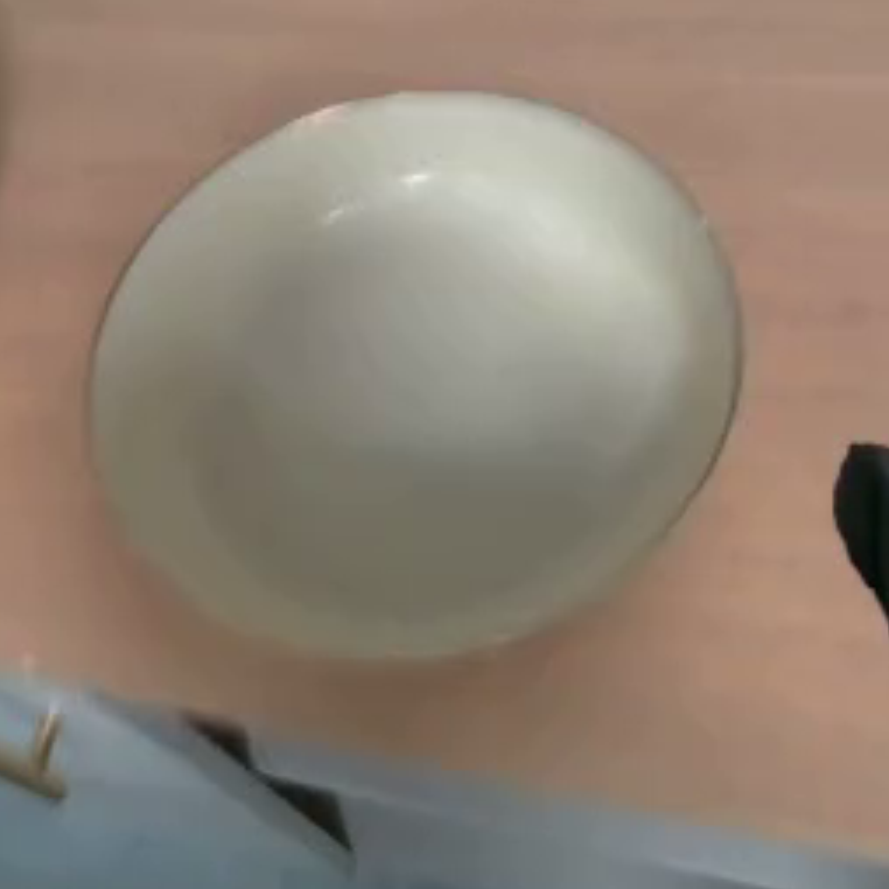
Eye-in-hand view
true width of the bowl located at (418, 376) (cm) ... 15.5
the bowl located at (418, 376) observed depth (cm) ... 29.3
